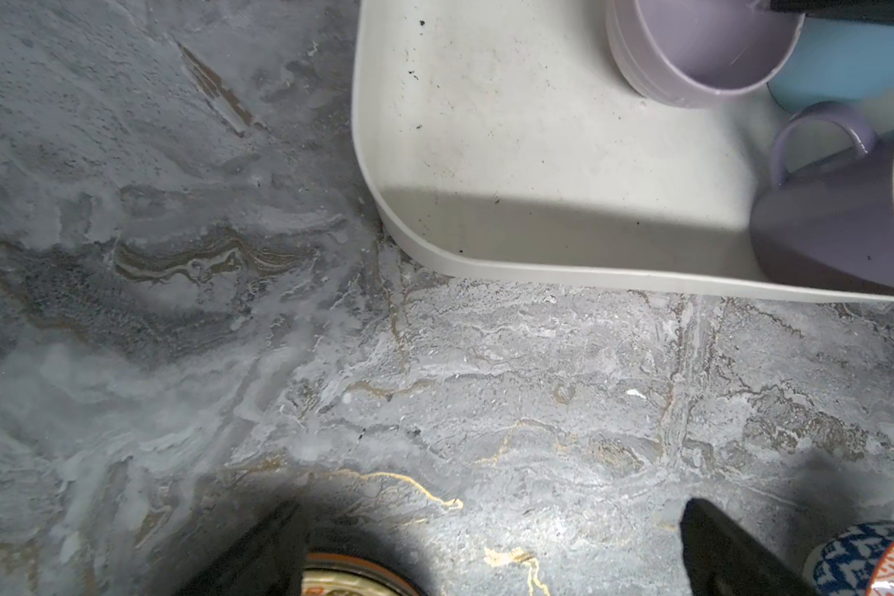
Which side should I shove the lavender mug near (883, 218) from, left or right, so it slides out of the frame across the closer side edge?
Left.

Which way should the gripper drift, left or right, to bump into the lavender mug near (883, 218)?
Right.

